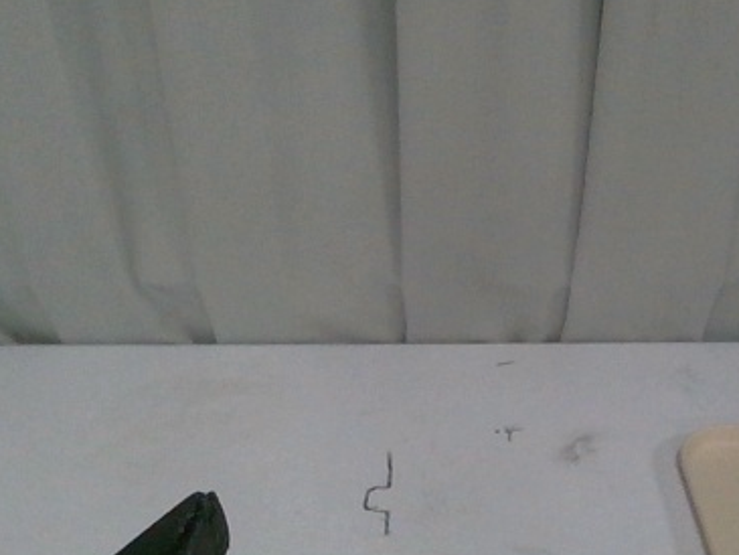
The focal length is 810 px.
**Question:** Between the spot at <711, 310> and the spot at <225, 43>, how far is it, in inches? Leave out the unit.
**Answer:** 14.9

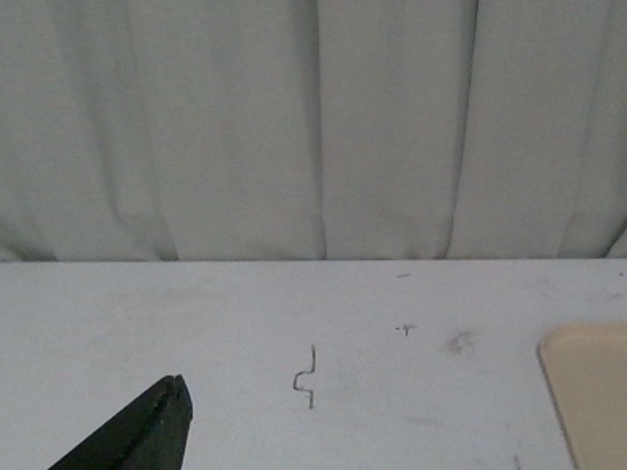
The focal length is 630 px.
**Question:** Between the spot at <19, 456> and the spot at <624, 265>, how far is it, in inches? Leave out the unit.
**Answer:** 21.0

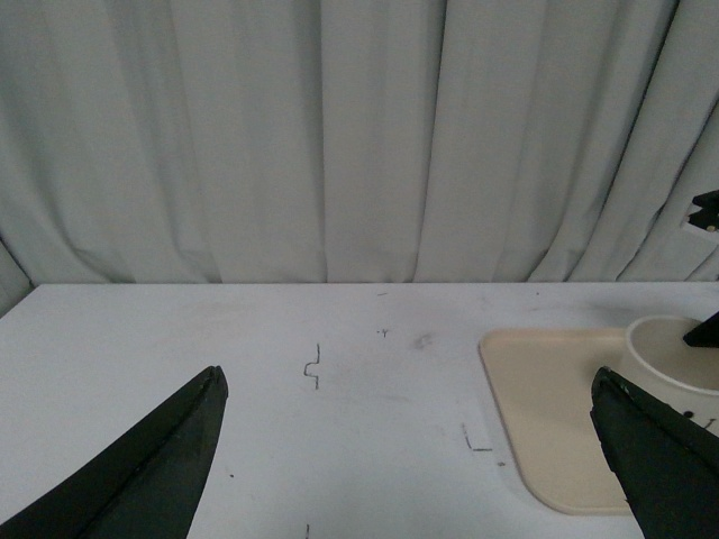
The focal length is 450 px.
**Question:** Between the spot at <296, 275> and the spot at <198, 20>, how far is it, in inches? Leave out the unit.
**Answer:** 12.3

